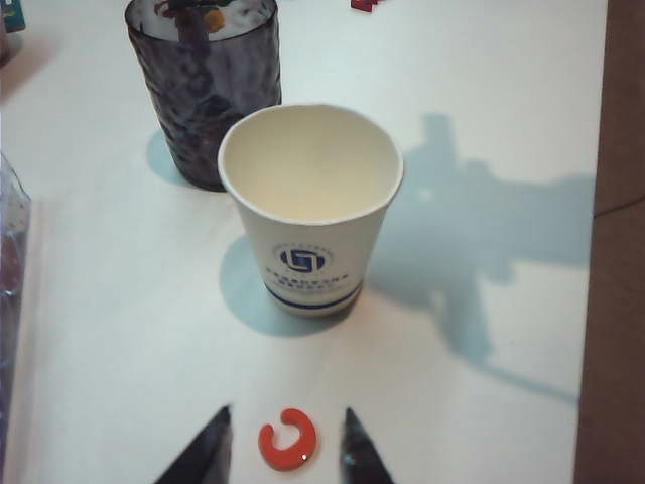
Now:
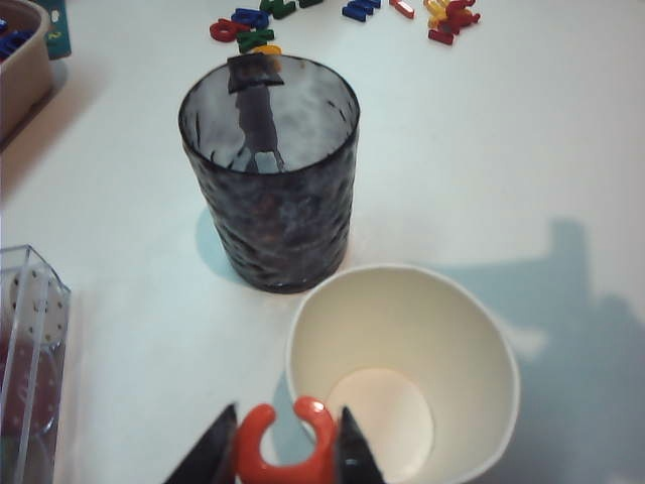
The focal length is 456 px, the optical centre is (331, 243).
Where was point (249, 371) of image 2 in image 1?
[199, 249]
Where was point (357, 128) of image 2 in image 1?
[275, 18]
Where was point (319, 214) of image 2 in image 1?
[250, 96]
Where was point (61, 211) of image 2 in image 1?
[20, 143]
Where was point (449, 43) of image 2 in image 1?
[369, 11]
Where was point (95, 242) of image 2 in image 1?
[52, 164]
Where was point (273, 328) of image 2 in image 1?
[219, 217]
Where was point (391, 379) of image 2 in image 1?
hidden
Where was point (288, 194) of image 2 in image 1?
[220, 66]
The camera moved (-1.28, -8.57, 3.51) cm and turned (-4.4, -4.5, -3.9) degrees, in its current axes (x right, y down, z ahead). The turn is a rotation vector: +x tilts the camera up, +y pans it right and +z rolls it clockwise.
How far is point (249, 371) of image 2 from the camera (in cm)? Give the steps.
In image 1: (199, 249)
Lens distortion: small
With the camera's turn undone = (199, 249) rotated by (4.4, 4.5, 3.9) degrees = (238, 207)
Parallax in y = 207 - 371 = -164 px
Pixels from centre = 207 - 243 = -36 px
Depth = (focal length × move down - pixels from centre × move ahead) / parallax = (456 × (-8.57) - (-36) × 3.51) / (-164) = (-3907.92 - (-126.36)) / (-164) = -3781.56 / (-164) = 23.1 cm
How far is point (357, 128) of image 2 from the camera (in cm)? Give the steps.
In image 1: (275, 18)
Lens distortion: small
With the camera's turn undone = (275, 18) rotated by (4.4, 4.5, 3.9) degrees = (327, -28)
Parallax in y = -28 - 128 = -156 px
Pixels from centre = -28 - 243 = -271 px
Depth = (focal length × move down - pixels from centre × move ahead) / parallax = (456 × (-8.57) - (-271) × 3.51) / (-156) = (-3907.92 - (-951.21)) / (-156) = -2956.71 / (-156) = 19.0 cm
